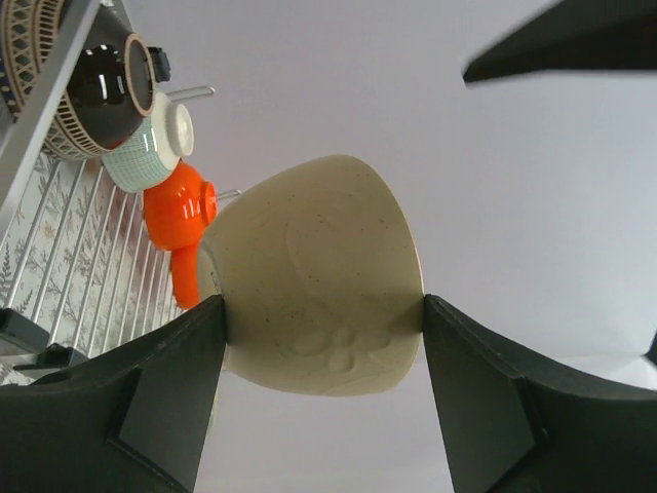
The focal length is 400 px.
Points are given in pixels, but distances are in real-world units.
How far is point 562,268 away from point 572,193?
160 millimetres

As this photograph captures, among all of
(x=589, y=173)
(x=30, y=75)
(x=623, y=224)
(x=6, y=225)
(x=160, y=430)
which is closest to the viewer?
(x=160, y=430)

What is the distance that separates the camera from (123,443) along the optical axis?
0.237 ft

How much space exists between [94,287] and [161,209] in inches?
4.06

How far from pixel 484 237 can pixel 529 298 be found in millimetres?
191

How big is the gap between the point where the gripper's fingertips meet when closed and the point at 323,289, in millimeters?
15

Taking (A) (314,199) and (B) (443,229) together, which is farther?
(B) (443,229)

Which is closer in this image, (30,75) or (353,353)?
(353,353)

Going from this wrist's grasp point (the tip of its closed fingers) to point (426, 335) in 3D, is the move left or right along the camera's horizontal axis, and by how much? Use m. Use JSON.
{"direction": "right", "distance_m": 0.035}

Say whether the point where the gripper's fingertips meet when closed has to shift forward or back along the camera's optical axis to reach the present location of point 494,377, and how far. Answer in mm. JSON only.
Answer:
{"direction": "back", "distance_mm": 67}

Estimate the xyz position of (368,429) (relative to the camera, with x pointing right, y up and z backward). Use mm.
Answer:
(71, -323, -727)

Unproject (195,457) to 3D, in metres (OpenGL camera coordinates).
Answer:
(-0.037, -0.057, -0.110)

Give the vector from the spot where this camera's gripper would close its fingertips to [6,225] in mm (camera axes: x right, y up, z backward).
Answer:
(-125, 29, -7)

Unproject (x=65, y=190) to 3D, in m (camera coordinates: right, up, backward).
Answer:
(-0.237, 0.054, -0.359)

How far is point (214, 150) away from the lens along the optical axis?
616 mm

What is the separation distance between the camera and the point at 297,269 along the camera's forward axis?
13.6cm

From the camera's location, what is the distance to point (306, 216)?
5.53 inches

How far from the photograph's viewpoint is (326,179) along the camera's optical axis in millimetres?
147

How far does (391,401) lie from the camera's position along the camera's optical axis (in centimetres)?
78.4

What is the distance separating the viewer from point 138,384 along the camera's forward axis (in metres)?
0.077

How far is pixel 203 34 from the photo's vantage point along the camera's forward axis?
533 millimetres

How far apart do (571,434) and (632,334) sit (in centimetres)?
104.5

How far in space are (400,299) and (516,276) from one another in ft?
2.361

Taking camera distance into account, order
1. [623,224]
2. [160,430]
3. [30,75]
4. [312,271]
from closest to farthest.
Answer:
[160,430] < [312,271] < [30,75] < [623,224]

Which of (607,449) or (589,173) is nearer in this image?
(607,449)

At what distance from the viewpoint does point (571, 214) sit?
0.706 m

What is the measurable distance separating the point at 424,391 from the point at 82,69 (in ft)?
2.523
